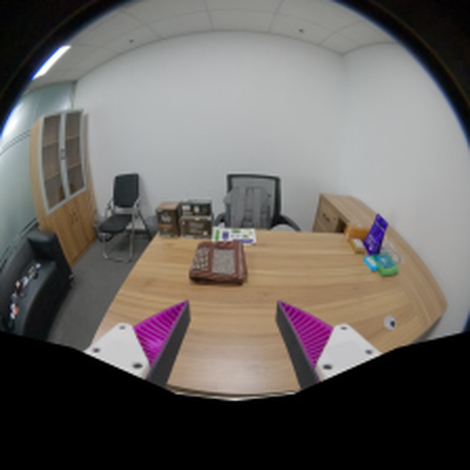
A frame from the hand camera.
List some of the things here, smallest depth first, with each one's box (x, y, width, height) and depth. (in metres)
green packet: [373, 252, 26, 25], 0.611 m
brown patterned bag: [189, 241, 59, 42], 0.622 m
brown cardboard box: [155, 201, 25, 36], 0.750 m
brown cardboard box: [180, 216, 32, 23], 0.783 m
orange box: [344, 225, 25, 16], 0.819 m
gray backpack: [225, 187, 46, 42], 1.247 m
black mesh office chair: [214, 174, 86, 57], 1.369 m
wooden cabinet: [313, 195, 35, 38], 1.387 m
black mesh office chair: [99, 174, 48, 88], 1.765 m

